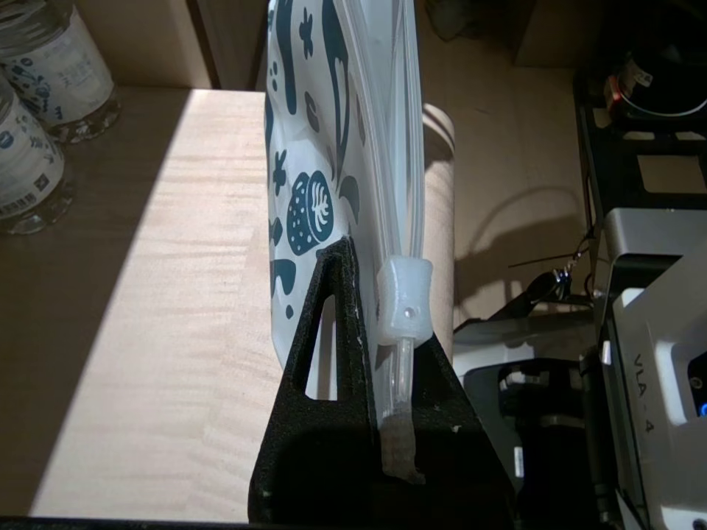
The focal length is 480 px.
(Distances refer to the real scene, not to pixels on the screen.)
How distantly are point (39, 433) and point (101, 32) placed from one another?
27.9cm

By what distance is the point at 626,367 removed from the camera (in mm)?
425

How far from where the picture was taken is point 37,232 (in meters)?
0.307

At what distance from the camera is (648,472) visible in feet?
1.247

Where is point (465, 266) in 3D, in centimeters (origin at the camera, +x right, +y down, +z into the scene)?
(26.8, 0.2, 118.2)

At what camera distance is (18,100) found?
0.261 meters

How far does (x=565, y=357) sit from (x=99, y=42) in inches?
30.60

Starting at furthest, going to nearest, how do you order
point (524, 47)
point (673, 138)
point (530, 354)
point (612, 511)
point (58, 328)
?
point (524, 47) > point (530, 354) > point (673, 138) > point (612, 511) > point (58, 328)

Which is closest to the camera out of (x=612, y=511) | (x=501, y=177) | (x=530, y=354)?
(x=612, y=511)

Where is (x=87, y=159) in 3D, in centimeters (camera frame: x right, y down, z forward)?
(-19.7, -7.9, 33.9)

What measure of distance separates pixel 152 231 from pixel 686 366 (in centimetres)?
41.5

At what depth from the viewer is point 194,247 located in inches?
11.89

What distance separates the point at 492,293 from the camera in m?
1.147

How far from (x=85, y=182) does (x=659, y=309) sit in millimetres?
438

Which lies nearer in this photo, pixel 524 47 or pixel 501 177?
pixel 501 177

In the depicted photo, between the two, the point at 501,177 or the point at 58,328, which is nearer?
the point at 58,328

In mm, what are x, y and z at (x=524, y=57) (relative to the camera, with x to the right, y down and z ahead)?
(524, -640, 1523)

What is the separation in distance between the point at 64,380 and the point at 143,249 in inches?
3.62

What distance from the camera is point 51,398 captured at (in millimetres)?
252

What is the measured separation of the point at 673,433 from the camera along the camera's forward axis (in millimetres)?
352

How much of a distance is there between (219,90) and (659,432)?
42.3 centimetres

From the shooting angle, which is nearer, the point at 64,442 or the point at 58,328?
the point at 64,442

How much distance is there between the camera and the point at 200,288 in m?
0.287
